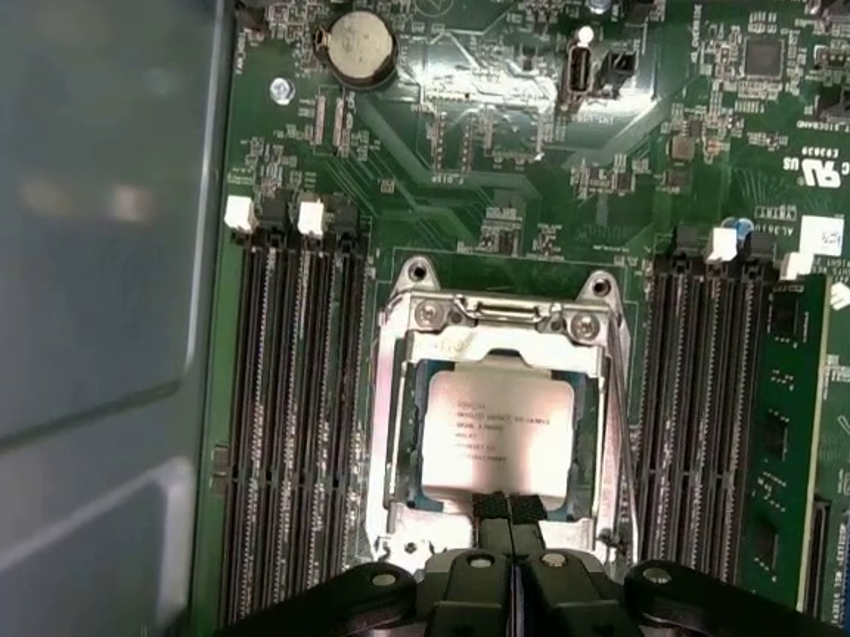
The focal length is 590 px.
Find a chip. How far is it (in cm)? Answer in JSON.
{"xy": [762, 50], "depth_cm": 17.7}
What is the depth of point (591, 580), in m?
0.11
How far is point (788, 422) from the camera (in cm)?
15.6
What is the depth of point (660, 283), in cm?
17.4
